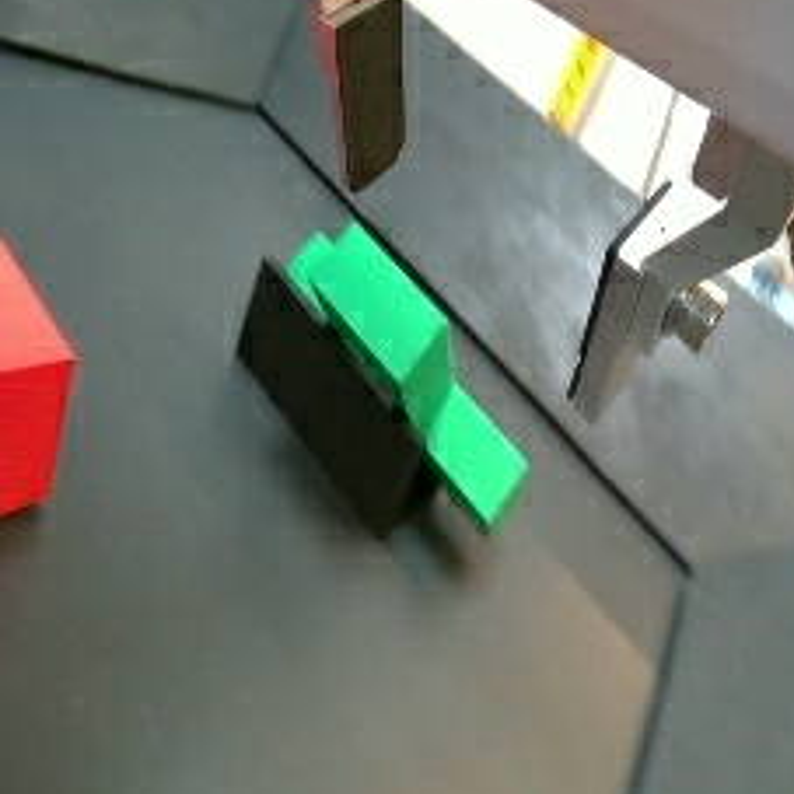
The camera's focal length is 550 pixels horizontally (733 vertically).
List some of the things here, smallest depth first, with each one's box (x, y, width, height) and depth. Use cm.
green plastic block: [311, 224, 144, 210], 24.8 cm
green plastic block: [427, 385, 101, 150], 27.6 cm
green plastic block: [287, 231, 45, 80], 32.2 cm

